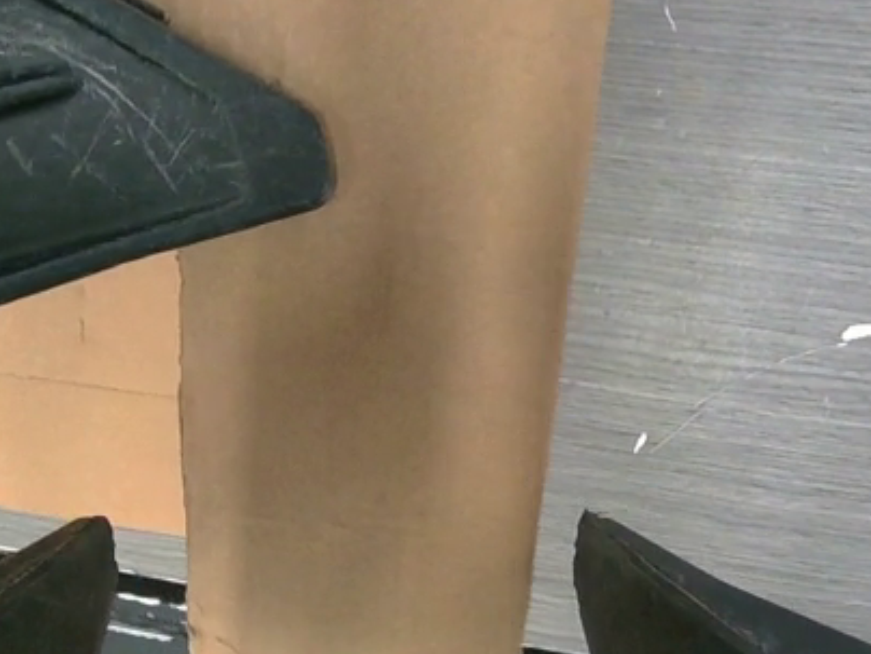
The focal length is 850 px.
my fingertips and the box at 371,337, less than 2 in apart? yep
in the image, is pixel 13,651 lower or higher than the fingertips lower
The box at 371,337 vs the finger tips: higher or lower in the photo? higher
